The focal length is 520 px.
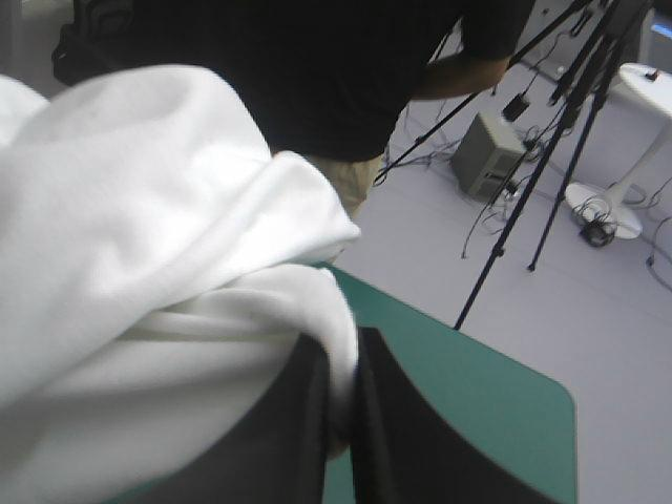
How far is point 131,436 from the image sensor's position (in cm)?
11.8

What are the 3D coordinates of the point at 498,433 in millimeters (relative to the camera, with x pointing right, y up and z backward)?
(210, -265, -674)

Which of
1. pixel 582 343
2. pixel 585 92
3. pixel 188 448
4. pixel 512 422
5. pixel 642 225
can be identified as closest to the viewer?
pixel 188 448

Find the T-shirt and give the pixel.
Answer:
(138, 243)

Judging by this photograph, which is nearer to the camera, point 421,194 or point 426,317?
point 426,317

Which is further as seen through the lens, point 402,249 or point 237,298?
point 402,249

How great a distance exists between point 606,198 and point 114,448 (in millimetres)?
3332

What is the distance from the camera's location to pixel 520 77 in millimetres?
3442

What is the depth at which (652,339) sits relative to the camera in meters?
2.349

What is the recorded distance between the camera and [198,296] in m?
0.124

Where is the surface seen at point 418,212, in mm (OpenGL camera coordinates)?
(403, 74, -2505)

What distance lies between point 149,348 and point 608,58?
1.818 metres

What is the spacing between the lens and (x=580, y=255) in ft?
8.843

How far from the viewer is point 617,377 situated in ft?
6.835

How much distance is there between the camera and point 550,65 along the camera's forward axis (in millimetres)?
1890

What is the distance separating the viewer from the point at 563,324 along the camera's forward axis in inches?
87.25

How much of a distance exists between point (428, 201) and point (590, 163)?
4.506 ft

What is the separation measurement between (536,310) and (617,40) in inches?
45.73
